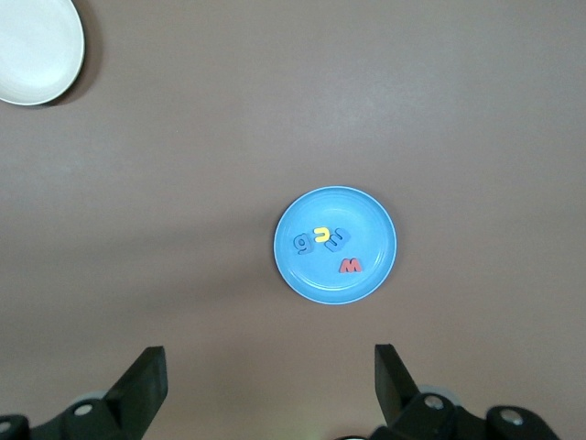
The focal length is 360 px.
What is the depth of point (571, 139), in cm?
55.6
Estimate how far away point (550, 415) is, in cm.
64.3
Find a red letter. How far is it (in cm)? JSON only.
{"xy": [349, 265], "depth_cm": 59.4}
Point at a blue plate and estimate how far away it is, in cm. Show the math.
Pixel: (334, 236)
Endpoints: (274, 245), (396, 245)
Apparent size = 396 - 274 = 122 px
Real size ~ 19.7 cm
Depth = focal length * real size / apparent size = 360 * 19.7 / 122 = 58.1 cm
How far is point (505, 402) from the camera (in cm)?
64.1
